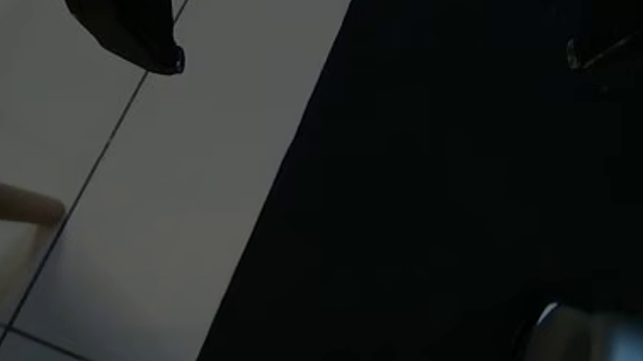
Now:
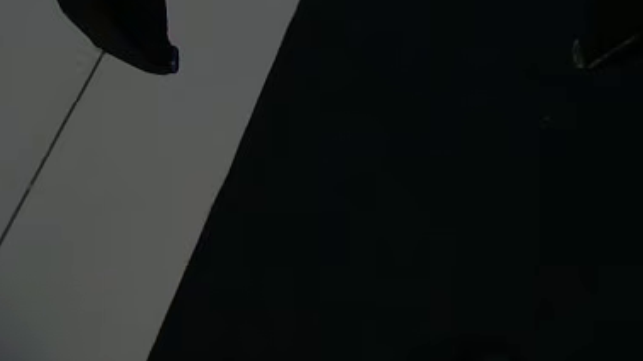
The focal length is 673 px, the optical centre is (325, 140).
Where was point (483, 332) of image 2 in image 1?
[543, 283]
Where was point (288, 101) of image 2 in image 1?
[354, 65]
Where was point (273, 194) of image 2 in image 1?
[339, 152]
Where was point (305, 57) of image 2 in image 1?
[370, 23]
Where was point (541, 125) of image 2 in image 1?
[600, 89]
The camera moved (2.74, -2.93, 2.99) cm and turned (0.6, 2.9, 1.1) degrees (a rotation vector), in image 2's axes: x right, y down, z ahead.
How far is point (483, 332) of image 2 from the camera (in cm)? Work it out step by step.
In image 1: (543, 283)
Lens distortion: small
Without the rotation = (543, 283) rotated by (-0.6, -2.9, -1.1) degrees = (509, 284)
Shift in y = 284 − 332 = -48 px
Pixels from centre = 284 − 140 = 144 px
Depth = (focal length × move down − pixels from centre × move ahead) / shift = (673 × (-2.93) − 144 × 2.99) / (-48) = (-1971.89 − 430.56) / (-48) = -2402.45 / (-48) = 50.1 cm
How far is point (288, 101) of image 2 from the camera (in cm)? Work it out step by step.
In image 1: (354, 65)
Lens distortion: small
Without the rotation = (354, 65) rotated by (-0.6, -2.9, -1.1) degrees = (319, 72)
Shift in x = 319 − 288 = 31 px
Pixels from centre = 319 − 325 = -6 px
Depth = (focal length × move right − pixels from centre × move ahead) / shift = (673 × 2.74 − (-6) × 2.99) / 31 = (1844.02 − (-17.94)) / 31 = 1861.96 / 31 = 60.1 cm
